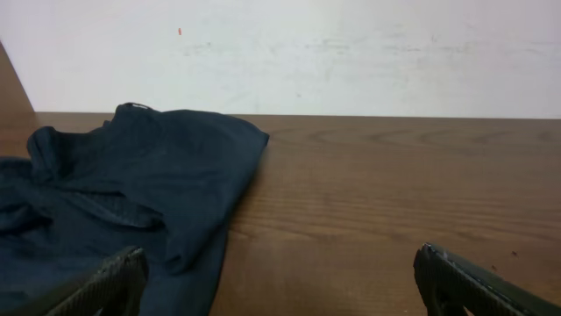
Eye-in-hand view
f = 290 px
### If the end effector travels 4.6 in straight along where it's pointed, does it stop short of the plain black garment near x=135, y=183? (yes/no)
yes

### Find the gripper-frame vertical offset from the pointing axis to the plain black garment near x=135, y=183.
down 2.5 in

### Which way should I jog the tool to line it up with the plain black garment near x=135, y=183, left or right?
left

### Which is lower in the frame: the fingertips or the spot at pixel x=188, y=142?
the fingertips

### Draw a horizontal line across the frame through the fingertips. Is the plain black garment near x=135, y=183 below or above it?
above

